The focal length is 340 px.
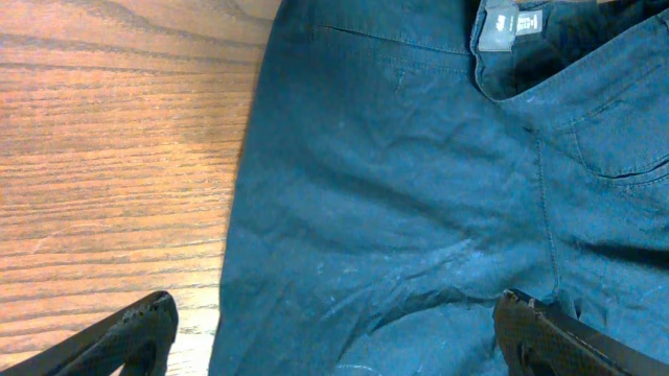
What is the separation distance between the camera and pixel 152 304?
0.273 feet

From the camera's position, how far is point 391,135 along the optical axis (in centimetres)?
26.8

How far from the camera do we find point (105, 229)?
0.229m

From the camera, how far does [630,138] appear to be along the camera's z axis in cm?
24.6

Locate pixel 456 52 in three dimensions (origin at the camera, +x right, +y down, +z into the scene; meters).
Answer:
(0.098, -0.113, 0.280)

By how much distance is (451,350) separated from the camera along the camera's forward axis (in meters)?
0.270

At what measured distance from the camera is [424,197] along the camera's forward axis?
27.1 centimetres

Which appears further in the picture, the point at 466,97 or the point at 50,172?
the point at 466,97

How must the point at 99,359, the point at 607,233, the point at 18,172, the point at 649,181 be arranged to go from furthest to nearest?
1. the point at 607,233
2. the point at 649,181
3. the point at 18,172
4. the point at 99,359

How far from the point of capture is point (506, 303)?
91mm

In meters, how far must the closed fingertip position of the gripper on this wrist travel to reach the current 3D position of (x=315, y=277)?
0.161

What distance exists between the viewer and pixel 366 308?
25.8 cm

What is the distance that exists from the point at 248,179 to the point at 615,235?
1.049 ft

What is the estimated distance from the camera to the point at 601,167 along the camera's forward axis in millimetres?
270

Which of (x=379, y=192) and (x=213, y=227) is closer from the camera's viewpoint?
(x=213, y=227)

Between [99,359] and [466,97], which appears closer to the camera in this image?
[99,359]

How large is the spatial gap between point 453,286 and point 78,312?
0.270m

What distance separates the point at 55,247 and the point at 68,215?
2.2cm

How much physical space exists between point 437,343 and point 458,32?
9.98 inches

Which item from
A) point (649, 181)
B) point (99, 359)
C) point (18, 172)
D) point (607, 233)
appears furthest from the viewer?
point (607, 233)

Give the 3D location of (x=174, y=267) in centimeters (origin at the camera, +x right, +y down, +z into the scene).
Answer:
(-11.4, 5.5, 23.6)

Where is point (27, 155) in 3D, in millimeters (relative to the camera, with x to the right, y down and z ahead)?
(-205, -22, 222)

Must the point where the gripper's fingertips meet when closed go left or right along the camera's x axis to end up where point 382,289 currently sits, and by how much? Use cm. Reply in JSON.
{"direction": "right", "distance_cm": 3.5}

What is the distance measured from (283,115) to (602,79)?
0.746ft

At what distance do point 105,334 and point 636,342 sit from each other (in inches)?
15.93

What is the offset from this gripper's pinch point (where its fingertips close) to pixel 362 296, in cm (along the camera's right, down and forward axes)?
(2.0, 4.8, 16.3)

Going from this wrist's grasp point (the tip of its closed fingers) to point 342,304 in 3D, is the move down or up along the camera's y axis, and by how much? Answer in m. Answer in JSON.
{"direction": "down", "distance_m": 0.054}
